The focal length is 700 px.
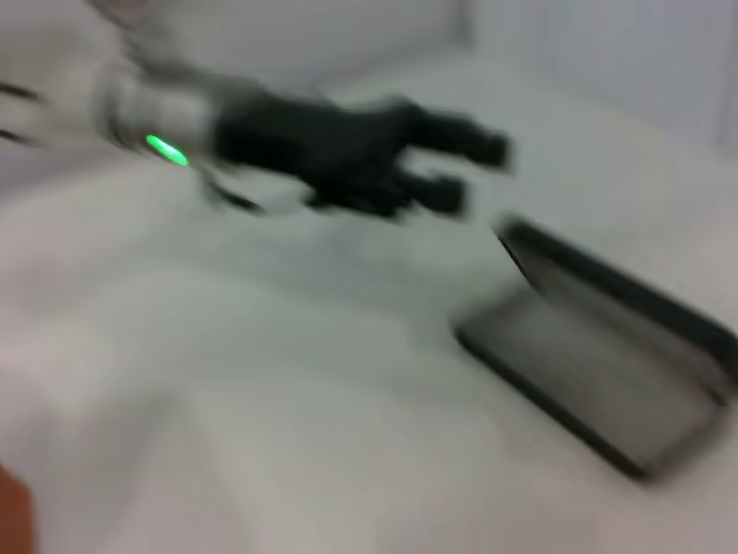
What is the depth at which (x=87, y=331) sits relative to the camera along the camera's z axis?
0.50 meters

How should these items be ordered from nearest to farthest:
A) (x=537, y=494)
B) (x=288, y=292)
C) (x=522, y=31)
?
(x=537, y=494)
(x=288, y=292)
(x=522, y=31)

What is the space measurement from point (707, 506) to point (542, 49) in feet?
1.55

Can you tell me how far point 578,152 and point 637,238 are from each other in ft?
0.39

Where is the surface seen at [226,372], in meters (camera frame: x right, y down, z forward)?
(-0.096, 0.060, 0.448)

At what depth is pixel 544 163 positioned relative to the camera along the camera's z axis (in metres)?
0.58

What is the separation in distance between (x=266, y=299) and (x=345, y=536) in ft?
0.61

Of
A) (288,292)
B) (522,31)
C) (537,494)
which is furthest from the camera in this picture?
(522,31)

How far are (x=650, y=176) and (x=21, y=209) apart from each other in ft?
1.79

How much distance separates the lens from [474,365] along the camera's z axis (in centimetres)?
43.4

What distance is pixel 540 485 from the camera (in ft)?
1.22

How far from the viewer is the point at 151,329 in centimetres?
48.8

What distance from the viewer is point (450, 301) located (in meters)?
0.47

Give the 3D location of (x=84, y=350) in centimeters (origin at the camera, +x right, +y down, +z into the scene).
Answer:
(-20.1, 4.9, 48.5)

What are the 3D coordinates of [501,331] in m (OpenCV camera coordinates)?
(0.082, 0.035, 0.459)

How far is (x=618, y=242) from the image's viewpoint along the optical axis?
0.50 meters

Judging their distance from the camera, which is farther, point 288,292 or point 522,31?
point 522,31

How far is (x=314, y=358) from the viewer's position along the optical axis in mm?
447

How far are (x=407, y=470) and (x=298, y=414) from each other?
7.5 centimetres

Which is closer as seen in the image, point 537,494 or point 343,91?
point 537,494

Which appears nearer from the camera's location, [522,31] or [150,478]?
[150,478]

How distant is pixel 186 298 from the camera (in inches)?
19.88

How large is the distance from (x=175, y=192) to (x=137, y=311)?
0.15 m
